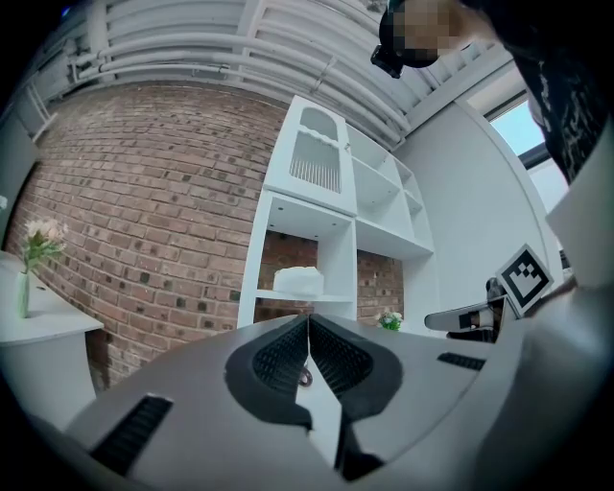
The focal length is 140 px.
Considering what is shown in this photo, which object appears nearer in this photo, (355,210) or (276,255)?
(355,210)

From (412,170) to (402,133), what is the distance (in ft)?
1.32

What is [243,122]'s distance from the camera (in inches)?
28.56

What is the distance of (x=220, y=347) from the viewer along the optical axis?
0.193ft

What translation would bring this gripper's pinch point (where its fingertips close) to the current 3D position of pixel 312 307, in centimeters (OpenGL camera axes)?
(1.4, -23.6, -52.7)

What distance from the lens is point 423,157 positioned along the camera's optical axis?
1083 mm

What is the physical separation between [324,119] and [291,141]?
0.33m

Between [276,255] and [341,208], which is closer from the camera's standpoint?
[341,208]

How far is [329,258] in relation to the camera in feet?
1.69

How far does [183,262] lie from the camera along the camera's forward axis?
0.45 metres

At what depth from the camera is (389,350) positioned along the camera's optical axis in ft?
0.18

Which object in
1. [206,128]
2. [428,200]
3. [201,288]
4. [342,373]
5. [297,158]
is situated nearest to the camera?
[342,373]

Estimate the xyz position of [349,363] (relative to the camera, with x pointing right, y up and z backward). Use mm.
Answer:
(23, -64, -64)

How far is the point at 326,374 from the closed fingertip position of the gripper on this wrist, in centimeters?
4.8

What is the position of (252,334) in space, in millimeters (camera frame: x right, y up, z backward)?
(-33, -54, -76)

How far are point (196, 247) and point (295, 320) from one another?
579mm

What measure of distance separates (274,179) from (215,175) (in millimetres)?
457

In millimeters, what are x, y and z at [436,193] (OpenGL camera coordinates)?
(1126, 454, -985)

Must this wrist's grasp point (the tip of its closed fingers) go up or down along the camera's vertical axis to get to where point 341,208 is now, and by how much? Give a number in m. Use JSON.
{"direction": "up", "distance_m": 0.162}

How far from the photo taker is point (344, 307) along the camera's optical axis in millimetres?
386

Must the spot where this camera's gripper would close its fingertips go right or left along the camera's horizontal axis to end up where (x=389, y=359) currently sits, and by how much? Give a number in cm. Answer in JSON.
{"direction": "right", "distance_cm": 2.8}

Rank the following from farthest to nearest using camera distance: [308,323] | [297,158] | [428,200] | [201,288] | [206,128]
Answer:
[428,200]
[206,128]
[201,288]
[297,158]
[308,323]

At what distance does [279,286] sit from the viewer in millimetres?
311

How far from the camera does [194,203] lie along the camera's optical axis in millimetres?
516

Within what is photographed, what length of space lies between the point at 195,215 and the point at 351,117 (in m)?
1.49

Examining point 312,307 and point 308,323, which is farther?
point 312,307

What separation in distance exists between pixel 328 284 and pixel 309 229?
0.680 ft
